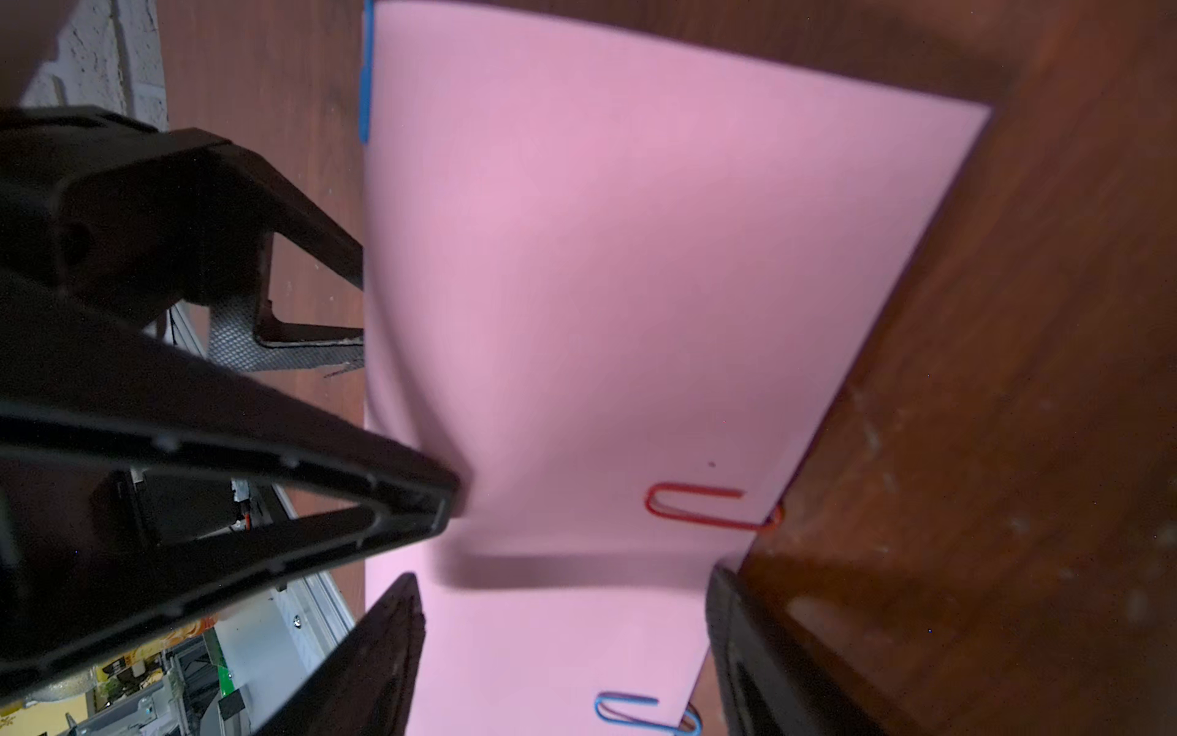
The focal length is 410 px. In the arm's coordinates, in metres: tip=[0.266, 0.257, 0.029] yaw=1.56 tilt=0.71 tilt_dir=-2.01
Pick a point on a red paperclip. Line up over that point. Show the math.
Red paperclip: pixel (664, 512)
Where the gripper would land: (598, 570)
Error right in the picture ~ 0.015 m
Error up in the picture ~ 0.018 m
Picture right, in the arm's axes = (cos(yaw), sin(yaw)) = (cos(1.56), sin(1.56)) = (0.011, 1.000)
Picture up, in the arm's axes = (-sin(yaw), cos(yaw)) = (-1.000, 0.011)
Move = error right * picture right + error up * picture up = 0.015 * (0.011, 1.000) + 0.018 * (-1.000, 0.011) = (-0.018, 0.015) m
New position = tip + move = (0.266, 0.257) + (-0.018, 0.015) = (0.248, 0.272) m
Distance to move = sqrt((-0.018)**2 + 0.015**2) = 0.023 m
Lined up before moving (within 0.02 m)? 0.023 >= 0.02, so no
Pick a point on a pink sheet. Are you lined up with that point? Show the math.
Pink sheet: pixel (647, 213)
Where the gripper would land: (598, 570)
Error right in the picture ~ 0.017 m
Error up in the picture ~ 0.077 m
Picture right, in the arm's axes = (cos(yaw), sin(yaw)) = (cos(1.56), sin(1.56)) = (0.011, 1.000)
Picture up, in the arm's axes = (-sin(yaw), cos(yaw)) = (-1.000, 0.011)
Move = error right * picture right + error up * picture up = 0.017 * (0.011, 1.000) + 0.077 * (-1.000, 0.011) = (-0.077, 0.018) m
New position = tip + move = (0.266, 0.257) + (-0.077, 0.018) = (0.189, 0.275) m
Distance to move = sqrt((-0.077)**2 + 0.018**2) = 0.079 m
Lined up (within 0.02 m)? 0.079 >= 0.02, so no
